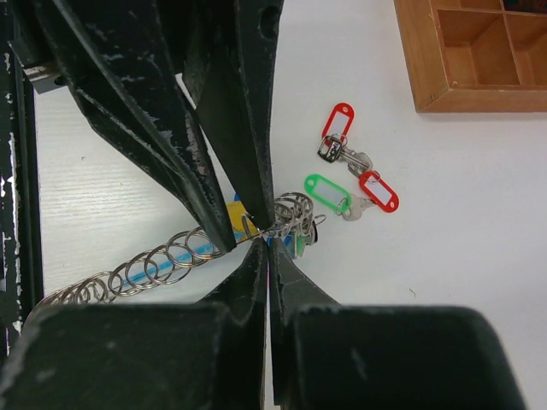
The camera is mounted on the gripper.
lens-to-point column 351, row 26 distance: 13.9 inches
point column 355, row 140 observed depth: 13.0 inches
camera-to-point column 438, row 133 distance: 13.9 inches
